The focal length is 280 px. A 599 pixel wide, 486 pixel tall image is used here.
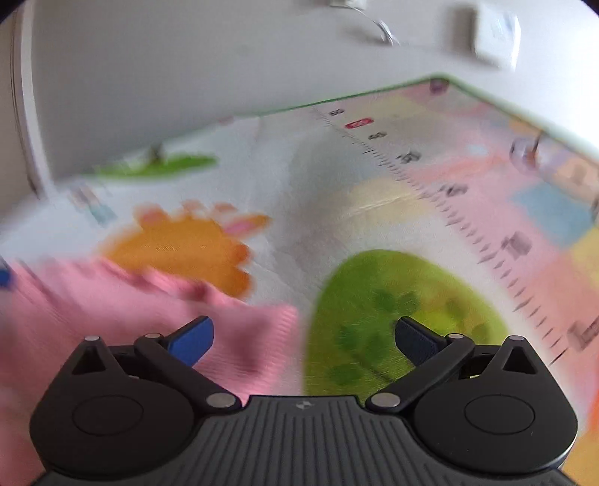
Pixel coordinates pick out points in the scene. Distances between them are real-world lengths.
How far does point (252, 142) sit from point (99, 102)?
2.373ft

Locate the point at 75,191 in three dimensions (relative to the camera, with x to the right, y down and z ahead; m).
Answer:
(-0.403, -0.113, 0.363)

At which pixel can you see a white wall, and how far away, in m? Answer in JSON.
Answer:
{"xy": [187, 56], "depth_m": 0.599}

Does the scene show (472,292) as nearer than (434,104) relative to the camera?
Yes

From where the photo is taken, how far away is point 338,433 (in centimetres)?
4.5

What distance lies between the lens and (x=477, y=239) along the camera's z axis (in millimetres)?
200

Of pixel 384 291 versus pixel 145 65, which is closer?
pixel 384 291

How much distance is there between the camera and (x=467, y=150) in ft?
1.01

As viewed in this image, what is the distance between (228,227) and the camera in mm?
295

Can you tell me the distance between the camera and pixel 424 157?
317 millimetres

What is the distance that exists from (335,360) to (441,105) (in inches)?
19.31

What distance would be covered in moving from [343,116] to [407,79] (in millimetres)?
242

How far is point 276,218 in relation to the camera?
11.82 inches

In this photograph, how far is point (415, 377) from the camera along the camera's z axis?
6.4cm

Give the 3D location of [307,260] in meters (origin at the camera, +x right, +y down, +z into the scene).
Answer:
(0.003, 0.004, 0.235)

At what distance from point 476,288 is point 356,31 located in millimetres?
667

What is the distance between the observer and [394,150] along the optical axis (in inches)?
13.76

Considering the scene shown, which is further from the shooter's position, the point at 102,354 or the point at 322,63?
the point at 322,63
